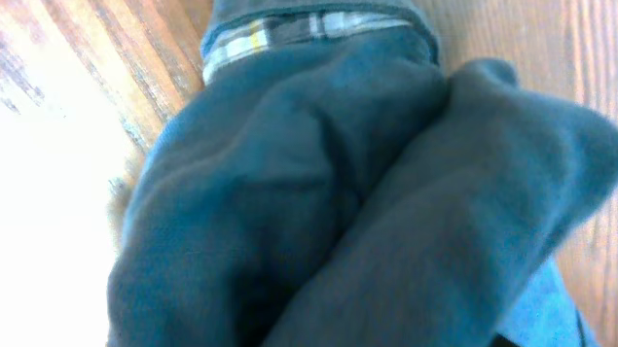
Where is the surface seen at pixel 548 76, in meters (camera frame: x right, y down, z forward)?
(0.117, -0.048, 0.152)

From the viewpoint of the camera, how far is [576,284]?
0.207 m

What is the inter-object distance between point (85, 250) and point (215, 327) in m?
0.047

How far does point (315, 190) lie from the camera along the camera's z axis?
2.82 inches

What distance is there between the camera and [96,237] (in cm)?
8.5

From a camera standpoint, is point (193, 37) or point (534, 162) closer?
point (534, 162)

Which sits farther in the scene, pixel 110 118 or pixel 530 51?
pixel 530 51

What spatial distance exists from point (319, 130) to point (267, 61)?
0.079 feet

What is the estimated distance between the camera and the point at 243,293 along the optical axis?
0.220 ft

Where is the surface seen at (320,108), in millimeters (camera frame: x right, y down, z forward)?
(3, -15, 74)

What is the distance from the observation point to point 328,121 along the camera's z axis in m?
0.074

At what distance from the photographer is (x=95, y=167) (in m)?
0.081

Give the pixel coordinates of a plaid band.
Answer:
[290,32]

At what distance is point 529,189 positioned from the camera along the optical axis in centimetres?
6.1

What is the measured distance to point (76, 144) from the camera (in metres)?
0.079

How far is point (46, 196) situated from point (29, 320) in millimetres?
34
